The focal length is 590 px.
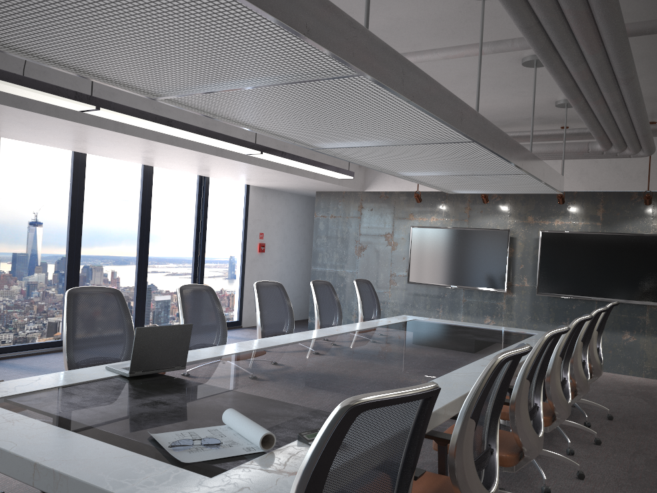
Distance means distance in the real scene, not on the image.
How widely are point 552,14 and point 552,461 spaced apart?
3.20 metres

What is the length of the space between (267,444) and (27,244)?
19.8 ft

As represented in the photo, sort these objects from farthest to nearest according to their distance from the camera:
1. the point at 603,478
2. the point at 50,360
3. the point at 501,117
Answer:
the point at 501,117 → the point at 50,360 → the point at 603,478

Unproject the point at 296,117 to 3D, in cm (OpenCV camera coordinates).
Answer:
(-20, -80, 368)

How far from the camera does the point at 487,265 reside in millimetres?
9081

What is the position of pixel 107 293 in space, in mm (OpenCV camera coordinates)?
(-1504, 318, 4025)

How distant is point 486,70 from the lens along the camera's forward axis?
582 centimetres

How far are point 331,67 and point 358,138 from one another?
64.9 inches

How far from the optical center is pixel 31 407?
2.58 m

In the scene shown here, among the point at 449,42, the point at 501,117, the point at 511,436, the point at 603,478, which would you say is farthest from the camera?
the point at 501,117

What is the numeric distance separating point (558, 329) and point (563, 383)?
3.80 feet

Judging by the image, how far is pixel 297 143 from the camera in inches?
178

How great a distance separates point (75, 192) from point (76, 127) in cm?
216

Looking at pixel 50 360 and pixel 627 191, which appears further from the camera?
pixel 627 191

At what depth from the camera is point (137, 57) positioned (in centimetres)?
262

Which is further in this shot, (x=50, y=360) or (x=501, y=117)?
(x=501, y=117)

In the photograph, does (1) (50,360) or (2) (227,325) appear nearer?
(1) (50,360)

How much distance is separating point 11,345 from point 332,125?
211 inches

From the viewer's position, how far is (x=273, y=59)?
8.34 feet

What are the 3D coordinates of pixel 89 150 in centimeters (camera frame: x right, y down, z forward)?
(-293, -118, 724)

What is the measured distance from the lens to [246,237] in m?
10.6

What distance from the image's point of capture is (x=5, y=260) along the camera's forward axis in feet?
22.8

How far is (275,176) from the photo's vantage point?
8.86 metres
